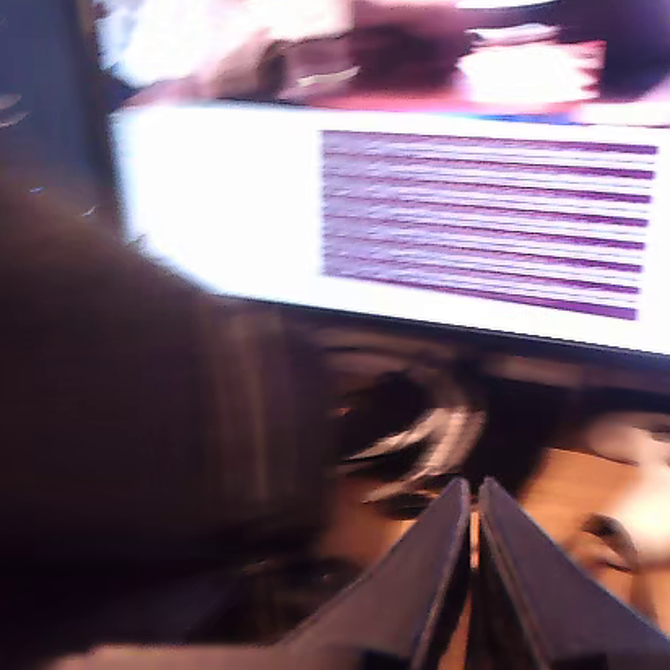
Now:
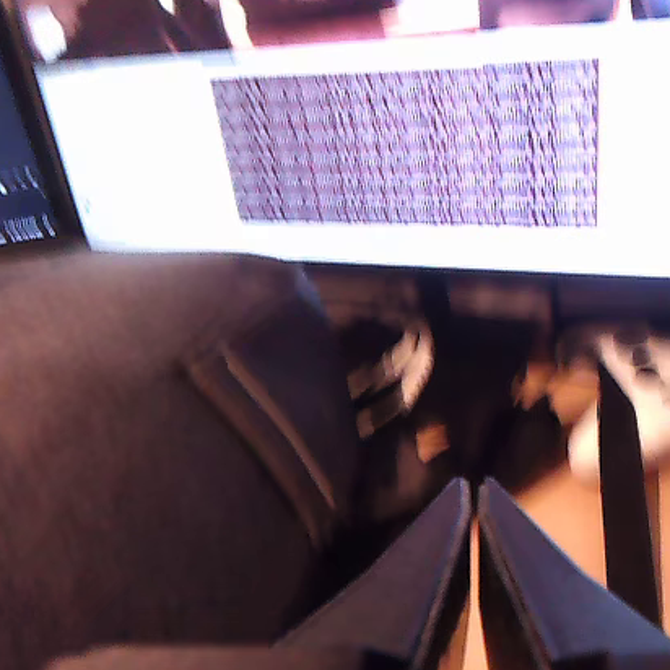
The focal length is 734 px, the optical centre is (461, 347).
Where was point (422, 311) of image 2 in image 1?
[455, 372]
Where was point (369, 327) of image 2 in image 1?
[404, 385]
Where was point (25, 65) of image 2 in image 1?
[107, 98]
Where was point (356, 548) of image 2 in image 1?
hidden
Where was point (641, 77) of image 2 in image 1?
out of view
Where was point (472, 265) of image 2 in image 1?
[516, 332]
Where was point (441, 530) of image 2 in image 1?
on the gripper
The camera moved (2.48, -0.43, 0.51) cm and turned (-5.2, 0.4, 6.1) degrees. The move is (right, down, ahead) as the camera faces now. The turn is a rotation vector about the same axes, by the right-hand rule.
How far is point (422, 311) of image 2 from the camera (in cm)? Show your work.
In image 1: (455, 372)
Lens distortion: small
Without the rotation = (455, 372) rotated by (5.2, -0.4, -6.1) degrees = (449, 306)
Disparity in x = 449 − 422 = 27 px
Pixels from centre = 449 − 461 = -12 px
Depth = (focal length × move right − pixels from centre × move ahead) / disparity = (734 × 2.48 − (-12) × 0.51) / 27 = (1820.32 − (-6.12)) / 27 = 1826.44 / 27 = 67.6 cm
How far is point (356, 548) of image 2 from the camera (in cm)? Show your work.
In image 1: hidden, so can't triangulate
Estimated depth ≈ 45.3 cm
